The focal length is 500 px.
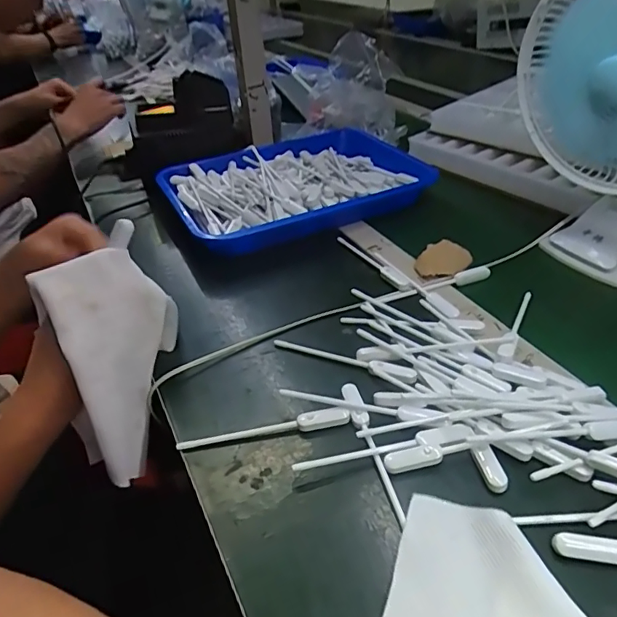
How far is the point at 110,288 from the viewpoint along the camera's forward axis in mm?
410

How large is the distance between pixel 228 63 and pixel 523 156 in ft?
1.717

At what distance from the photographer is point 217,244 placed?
2.006ft

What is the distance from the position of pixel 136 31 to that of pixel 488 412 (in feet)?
5.940

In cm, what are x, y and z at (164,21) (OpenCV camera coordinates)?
(-43.9, -87.6, 152.7)

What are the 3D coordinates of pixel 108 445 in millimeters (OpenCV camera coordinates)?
(-167, 114, 416)

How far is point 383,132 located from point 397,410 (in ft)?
1.992

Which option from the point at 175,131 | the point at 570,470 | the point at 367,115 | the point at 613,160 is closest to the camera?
the point at 570,470

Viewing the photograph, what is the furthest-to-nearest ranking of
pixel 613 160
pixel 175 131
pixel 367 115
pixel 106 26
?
pixel 106 26 → pixel 367 115 → pixel 175 131 → pixel 613 160

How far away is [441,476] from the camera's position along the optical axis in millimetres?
381

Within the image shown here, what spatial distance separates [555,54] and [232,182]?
1.390ft

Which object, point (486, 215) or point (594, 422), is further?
point (486, 215)

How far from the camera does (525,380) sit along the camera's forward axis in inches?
16.92

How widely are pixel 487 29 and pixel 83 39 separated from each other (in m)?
1.837

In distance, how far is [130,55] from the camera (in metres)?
1.966

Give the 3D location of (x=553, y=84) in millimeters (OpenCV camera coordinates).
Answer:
(255, -233, 520)

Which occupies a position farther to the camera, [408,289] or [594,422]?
[408,289]

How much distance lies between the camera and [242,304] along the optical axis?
0.571 metres

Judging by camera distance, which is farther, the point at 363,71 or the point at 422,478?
the point at 363,71

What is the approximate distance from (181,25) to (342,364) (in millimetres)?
1518

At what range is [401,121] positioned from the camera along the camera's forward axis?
0.893 m

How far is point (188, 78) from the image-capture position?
31.06 inches

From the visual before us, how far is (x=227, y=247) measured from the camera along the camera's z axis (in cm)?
62.0
